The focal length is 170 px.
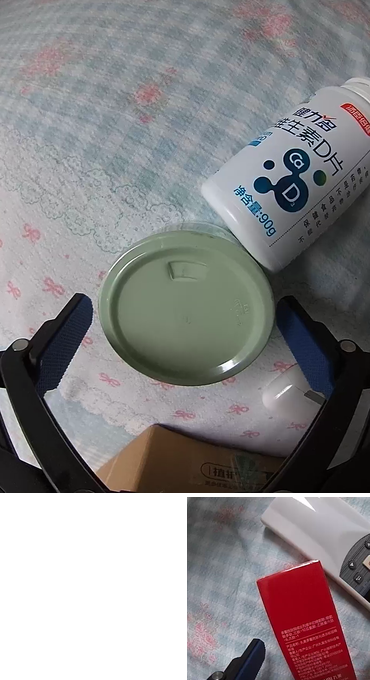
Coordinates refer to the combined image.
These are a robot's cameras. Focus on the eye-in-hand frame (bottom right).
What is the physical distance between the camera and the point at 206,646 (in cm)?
17.0

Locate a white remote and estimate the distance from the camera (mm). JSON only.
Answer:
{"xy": [344, 546], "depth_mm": 124}

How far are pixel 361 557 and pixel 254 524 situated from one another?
0.108m

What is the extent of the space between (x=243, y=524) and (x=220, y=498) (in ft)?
0.155

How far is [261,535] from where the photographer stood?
0.158 metres

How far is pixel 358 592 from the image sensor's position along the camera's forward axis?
0.124 meters

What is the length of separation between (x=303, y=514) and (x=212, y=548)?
0.326 ft

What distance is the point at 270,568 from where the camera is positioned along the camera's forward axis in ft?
0.513

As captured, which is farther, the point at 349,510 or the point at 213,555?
the point at 213,555

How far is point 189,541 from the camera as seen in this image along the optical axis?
0.536ft

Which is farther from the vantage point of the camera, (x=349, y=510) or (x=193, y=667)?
(x=193, y=667)

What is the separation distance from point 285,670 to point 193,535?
0.177m

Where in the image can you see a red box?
(307, 629)

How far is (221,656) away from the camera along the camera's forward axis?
0.553 feet

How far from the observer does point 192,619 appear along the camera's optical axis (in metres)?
0.170

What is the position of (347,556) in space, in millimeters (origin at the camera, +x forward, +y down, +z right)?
(124, -27, 55)

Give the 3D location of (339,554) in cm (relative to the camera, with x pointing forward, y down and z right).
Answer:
(12.5, -2.8, 4.8)

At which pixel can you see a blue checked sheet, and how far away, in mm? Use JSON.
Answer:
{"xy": [213, 581], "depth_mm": 168}

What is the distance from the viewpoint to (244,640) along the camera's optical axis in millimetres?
165
